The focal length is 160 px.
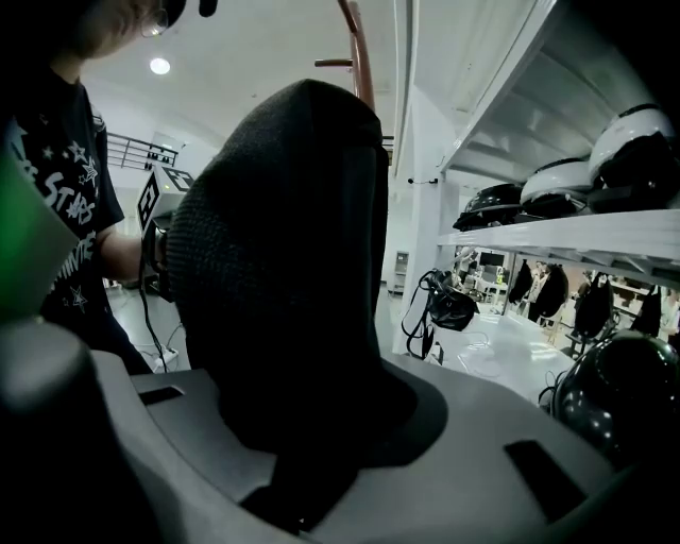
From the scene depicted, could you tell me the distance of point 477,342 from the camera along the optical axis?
1.659ft

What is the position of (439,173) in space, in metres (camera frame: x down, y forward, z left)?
(-0.560, 0.779, -0.590)

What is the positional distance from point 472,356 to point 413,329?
1.500 feet

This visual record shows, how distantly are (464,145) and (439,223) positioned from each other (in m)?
0.432

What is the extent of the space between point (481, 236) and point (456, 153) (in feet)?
1.531

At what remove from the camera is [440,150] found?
0.778 m

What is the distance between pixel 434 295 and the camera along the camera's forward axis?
68.9 centimetres

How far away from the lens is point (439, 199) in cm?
81.5

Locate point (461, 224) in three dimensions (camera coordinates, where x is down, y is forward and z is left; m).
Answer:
(-0.179, 0.552, -0.499)

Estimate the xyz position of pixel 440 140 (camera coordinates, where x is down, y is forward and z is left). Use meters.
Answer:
(-0.825, 0.771, -0.652)

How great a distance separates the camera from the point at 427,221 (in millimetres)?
873

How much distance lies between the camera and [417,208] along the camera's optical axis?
0.955m

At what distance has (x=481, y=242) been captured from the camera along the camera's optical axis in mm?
401

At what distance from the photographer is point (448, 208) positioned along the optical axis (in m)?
0.809

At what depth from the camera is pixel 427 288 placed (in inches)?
28.50
